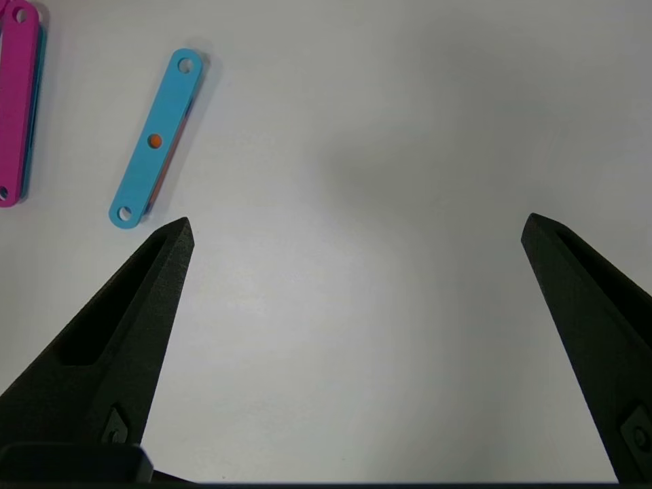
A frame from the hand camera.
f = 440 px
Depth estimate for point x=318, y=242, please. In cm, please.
29 centimetres

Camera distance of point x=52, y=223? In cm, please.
30 centimetres

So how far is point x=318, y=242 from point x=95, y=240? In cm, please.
15 centimetres

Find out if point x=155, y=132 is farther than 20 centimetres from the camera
Yes

